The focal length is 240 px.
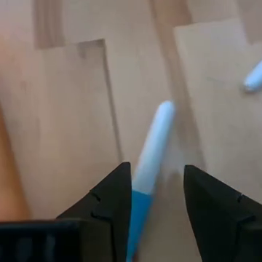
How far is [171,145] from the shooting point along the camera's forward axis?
0.431 feet

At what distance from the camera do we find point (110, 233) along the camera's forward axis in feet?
0.197

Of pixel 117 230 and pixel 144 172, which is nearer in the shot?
pixel 117 230

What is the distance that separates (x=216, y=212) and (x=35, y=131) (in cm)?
10.9

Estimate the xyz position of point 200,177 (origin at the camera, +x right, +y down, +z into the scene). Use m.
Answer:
(0.026, 0.018, 0.088)

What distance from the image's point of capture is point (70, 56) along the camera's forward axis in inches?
5.85

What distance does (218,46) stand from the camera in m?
0.144

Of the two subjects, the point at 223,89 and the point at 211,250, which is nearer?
the point at 211,250

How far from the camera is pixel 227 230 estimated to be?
6.4 cm

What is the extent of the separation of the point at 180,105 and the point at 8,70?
0.356 ft

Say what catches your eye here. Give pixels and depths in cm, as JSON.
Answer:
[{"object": "blue-capped marker", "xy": [151, 156], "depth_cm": 12.2}]

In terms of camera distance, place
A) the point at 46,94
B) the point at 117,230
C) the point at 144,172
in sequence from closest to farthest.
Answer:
the point at 117,230
the point at 144,172
the point at 46,94

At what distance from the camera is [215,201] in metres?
0.071

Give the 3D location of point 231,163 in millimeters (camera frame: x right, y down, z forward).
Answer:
(55, 18, 127)

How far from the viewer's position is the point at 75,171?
0.430 feet

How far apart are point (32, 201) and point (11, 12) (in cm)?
12.3

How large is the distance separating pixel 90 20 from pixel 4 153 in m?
0.097

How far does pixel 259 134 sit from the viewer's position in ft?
0.426
